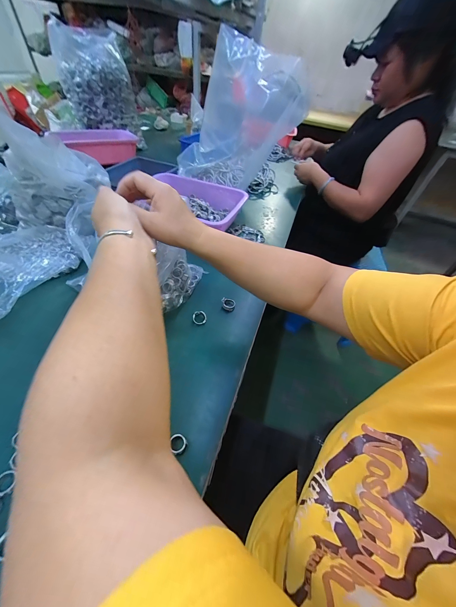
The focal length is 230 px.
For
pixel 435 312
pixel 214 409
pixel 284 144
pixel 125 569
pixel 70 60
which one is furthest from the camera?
pixel 284 144

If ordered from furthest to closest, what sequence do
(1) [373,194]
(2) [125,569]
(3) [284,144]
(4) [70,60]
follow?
(3) [284,144] → (4) [70,60] → (1) [373,194] → (2) [125,569]

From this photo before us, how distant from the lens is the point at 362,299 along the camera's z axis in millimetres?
249

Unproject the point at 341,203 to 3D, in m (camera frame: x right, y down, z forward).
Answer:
(0.370, -0.328, 0.744)

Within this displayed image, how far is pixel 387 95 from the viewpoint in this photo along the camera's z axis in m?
0.625

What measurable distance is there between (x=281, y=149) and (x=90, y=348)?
1255mm

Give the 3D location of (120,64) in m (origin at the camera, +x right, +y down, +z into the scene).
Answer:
(-0.435, -0.969, 0.925)

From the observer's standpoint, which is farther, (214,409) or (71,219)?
(71,219)

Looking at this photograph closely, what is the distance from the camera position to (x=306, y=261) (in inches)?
12.16

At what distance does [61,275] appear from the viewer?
1.581 feet

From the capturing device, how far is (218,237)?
0.303 m

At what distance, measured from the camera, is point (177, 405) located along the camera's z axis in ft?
1.063

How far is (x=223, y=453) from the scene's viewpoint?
389mm

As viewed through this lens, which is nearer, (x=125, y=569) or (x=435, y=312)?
(x=125, y=569)

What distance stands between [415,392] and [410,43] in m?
0.795

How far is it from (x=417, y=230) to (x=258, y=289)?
2302 mm

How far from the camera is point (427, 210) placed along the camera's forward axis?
5.812 feet

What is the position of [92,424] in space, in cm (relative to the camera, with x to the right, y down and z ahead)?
(-6.1, 5.5, 10.3)

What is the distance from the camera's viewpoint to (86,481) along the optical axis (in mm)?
89

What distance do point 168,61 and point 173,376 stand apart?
278.9cm

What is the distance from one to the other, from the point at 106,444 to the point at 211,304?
0.370 metres

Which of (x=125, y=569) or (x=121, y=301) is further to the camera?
(x=121, y=301)

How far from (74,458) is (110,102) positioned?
1.274m
